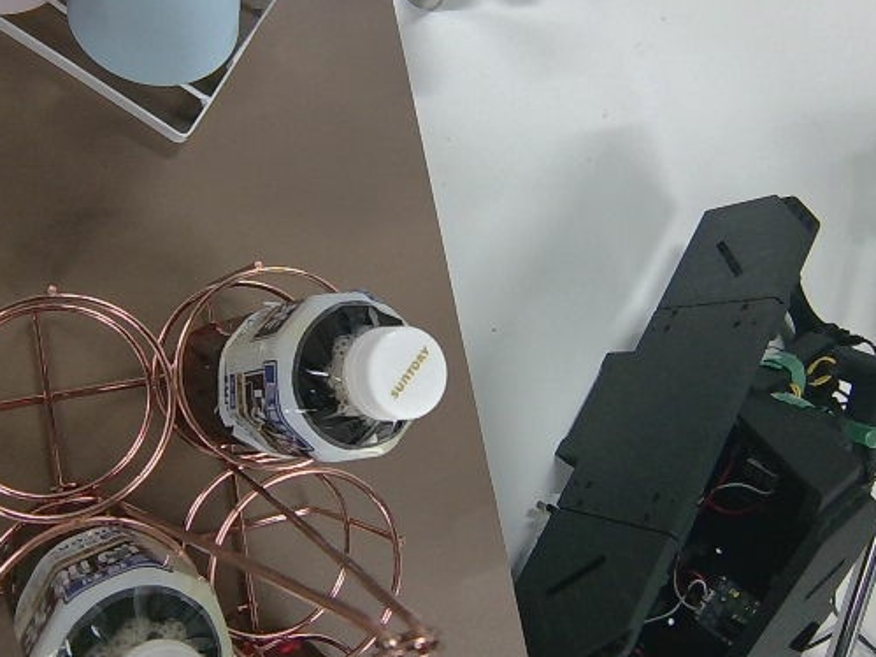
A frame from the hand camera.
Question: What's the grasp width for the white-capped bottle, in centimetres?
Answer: 6.0 cm.

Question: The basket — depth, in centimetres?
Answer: 41.6 cm.

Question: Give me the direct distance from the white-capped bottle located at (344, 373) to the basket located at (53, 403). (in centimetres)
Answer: 21.3 cm.

